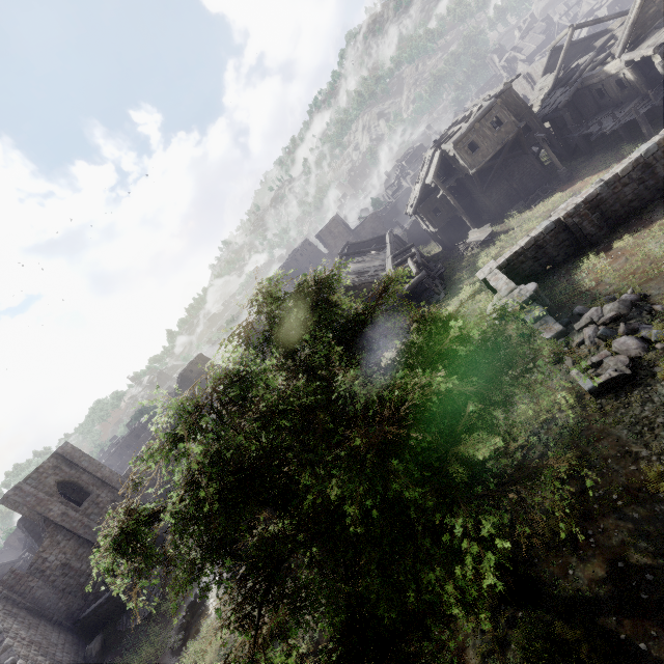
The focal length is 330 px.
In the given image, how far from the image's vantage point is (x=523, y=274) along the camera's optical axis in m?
19.4

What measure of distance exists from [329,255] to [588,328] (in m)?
53.1

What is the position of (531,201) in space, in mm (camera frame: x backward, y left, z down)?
(-29766, -17906, -11674)

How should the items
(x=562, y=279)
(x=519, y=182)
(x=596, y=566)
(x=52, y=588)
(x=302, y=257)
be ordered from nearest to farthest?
(x=596, y=566), (x=562, y=279), (x=52, y=588), (x=519, y=182), (x=302, y=257)

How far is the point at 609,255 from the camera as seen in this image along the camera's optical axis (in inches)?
640

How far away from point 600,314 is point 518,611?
1077 cm

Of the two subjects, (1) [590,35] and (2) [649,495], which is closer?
(2) [649,495]

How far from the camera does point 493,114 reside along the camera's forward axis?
27.4 meters

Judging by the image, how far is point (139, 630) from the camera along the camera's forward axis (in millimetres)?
20734

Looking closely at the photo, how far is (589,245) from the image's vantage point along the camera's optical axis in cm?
1805

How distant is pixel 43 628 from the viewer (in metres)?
21.2

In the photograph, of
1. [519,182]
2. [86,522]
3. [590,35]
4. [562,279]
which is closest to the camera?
[562,279]

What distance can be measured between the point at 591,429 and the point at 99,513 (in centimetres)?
3636

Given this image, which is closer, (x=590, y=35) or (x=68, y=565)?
(x=68, y=565)

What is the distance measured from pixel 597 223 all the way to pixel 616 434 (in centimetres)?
1289

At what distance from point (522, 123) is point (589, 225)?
15.0m

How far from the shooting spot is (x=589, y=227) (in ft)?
57.3

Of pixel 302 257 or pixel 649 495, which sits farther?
pixel 302 257

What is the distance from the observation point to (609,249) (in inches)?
655

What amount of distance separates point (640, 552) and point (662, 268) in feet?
36.8

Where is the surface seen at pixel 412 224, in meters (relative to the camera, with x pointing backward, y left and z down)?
(-47.66, -11.54, -15.41)

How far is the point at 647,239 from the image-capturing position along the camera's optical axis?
1498 cm

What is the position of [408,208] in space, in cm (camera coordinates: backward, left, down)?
(-3872, -889, -1446)
